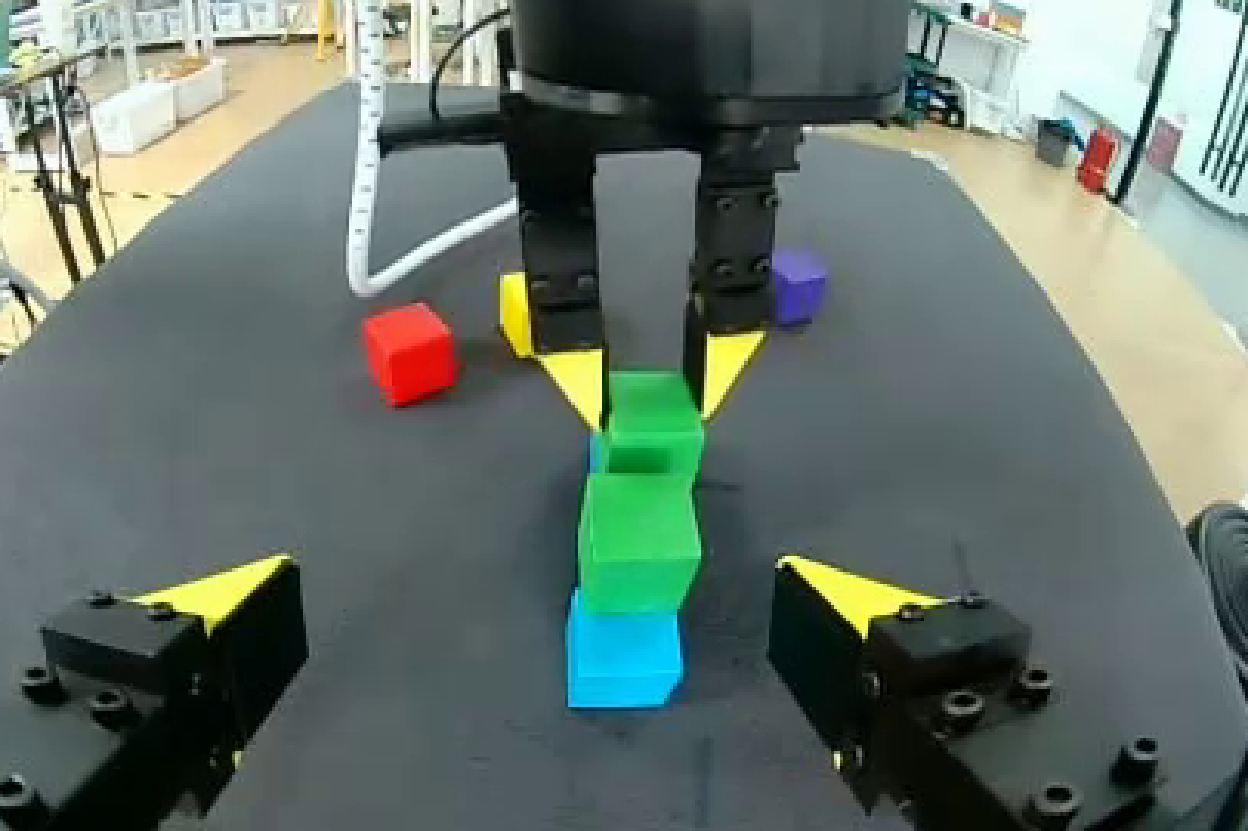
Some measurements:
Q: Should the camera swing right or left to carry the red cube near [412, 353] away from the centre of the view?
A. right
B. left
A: A.
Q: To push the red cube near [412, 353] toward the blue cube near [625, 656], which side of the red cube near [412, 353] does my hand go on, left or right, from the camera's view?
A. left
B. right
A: A.
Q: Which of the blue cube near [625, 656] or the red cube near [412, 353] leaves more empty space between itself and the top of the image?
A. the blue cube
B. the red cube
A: A.
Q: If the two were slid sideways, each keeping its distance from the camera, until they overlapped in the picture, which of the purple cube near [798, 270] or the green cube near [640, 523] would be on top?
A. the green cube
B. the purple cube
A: A.
